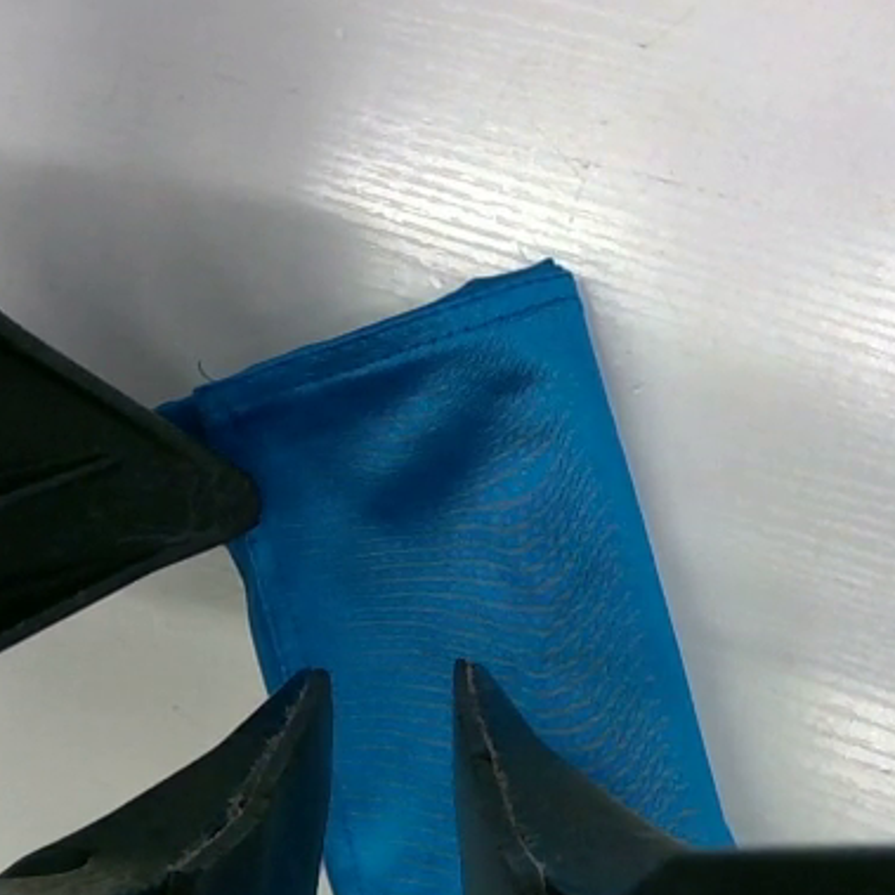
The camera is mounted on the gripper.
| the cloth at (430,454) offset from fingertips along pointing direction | 7 centimeters |
